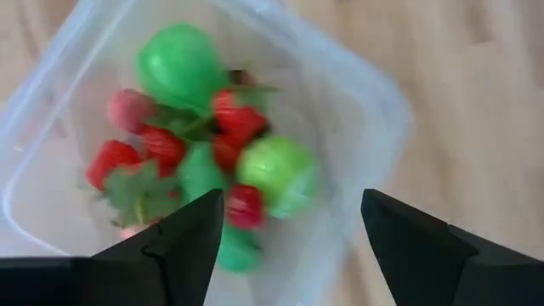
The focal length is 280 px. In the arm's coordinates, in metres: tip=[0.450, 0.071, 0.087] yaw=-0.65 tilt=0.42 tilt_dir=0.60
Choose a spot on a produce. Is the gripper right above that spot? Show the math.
Produce: pixel (207, 153)
Spot straight below the gripper: (277, 191)
Gap right in the image ~ -0.041 m
Gap up in the image ~ 0.023 m
Image right, in the arm's axes = (cos(yaw), sin(yaw)) = (cos(-0.65), sin(-0.65)) = (0.796, -0.605)
Image up, in the arm's axes = (-sin(yaw), cos(yaw)) = (0.605, 0.796)
Move = gap right * image right + gap up * image up = -0.041 * (0.796, -0.605) + 0.023 * (0.605, 0.796) = (-0.019, 0.043) m
New position = tip + move = (0.450, 0.071) + (-0.019, 0.043) = (0.431, 0.114) m
Length of the move = sqrt((-0.019)**2 + 0.043**2) = 0.047 m
Lined up (within 0.02 m)? 0.047 >= 0.02, so no
